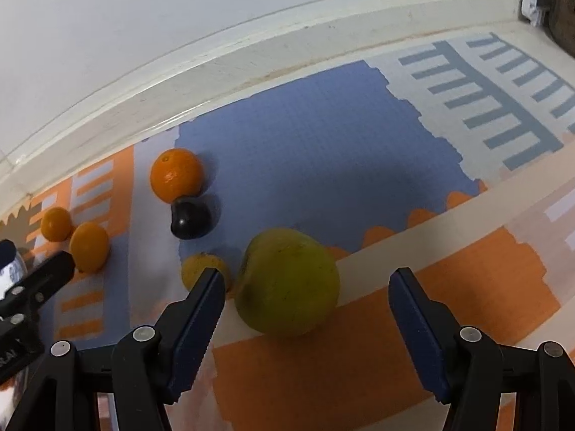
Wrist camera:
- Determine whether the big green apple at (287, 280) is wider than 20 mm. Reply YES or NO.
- YES.
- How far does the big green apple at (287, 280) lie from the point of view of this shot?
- ~115 mm.
